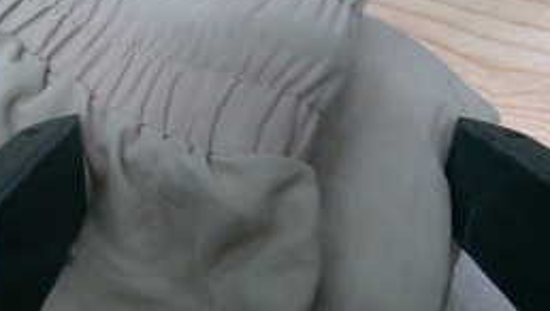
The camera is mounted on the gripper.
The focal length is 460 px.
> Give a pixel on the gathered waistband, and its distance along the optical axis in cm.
(192,69), 9 cm
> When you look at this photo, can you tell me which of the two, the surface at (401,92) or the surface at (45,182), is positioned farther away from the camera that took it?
surface at (401,92)
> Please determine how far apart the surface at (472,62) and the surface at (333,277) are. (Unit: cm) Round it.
8
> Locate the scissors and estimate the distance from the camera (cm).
not visible
